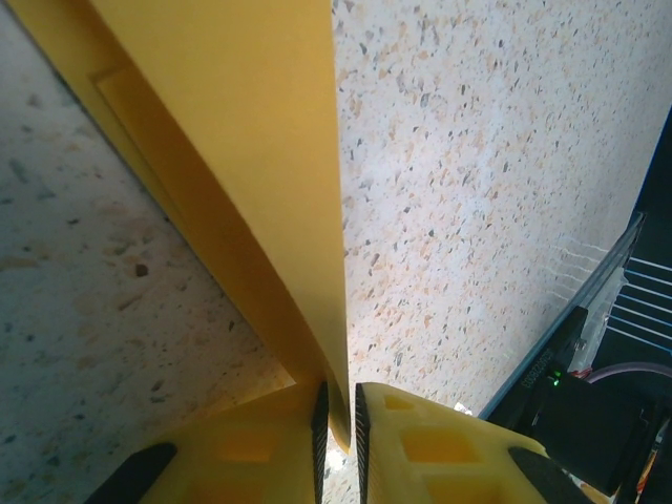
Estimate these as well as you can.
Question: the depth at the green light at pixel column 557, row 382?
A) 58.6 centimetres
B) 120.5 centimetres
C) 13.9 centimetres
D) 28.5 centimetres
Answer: D)

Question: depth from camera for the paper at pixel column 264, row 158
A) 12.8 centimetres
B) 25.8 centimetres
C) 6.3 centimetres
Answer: C)

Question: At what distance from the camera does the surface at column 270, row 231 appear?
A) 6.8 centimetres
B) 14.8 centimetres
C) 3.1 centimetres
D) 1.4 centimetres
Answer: A)

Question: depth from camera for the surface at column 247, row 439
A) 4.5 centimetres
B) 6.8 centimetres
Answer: B)

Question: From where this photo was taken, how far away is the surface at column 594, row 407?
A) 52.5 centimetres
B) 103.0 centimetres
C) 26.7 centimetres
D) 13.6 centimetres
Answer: C)

